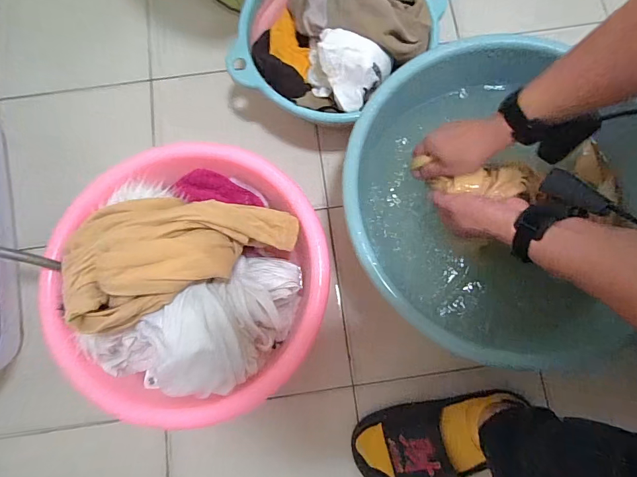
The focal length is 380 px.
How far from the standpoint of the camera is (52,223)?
794mm

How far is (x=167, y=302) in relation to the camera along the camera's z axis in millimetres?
458

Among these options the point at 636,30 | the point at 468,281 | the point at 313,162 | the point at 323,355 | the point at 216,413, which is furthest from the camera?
the point at 313,162

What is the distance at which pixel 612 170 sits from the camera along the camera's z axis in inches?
21.47

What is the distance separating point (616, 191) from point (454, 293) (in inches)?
11.35

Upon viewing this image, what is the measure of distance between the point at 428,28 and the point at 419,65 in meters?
0.086

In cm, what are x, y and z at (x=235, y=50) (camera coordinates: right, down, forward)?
(-12.6, -28.9, 59.6)

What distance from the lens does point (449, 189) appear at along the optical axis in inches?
19.57

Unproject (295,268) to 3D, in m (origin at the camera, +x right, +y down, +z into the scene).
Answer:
(-0.033, 0.044, 0.561)

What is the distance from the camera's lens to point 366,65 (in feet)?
1.817

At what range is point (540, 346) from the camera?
1.532 feet

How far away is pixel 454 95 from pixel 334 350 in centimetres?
45.5

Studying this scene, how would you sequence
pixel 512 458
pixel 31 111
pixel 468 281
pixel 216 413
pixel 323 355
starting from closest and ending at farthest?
pixel 512 458 < pixel 216 413 < pixel 468 281 < pixel 323 355 < pixel 31 111

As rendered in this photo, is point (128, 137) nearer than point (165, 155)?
No

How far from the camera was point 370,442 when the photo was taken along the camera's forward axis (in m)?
0.546

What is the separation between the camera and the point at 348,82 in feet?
1.875

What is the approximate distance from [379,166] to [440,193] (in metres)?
0.113

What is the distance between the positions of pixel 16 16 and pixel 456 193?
971mm

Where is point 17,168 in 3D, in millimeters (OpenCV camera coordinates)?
(-574, -135, 767)

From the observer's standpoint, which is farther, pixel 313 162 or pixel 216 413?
pixel 313 162

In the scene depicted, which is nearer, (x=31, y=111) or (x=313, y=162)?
(x=313, y=162)

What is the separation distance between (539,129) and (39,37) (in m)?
1.009

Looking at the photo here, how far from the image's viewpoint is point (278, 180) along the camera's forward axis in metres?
0.544
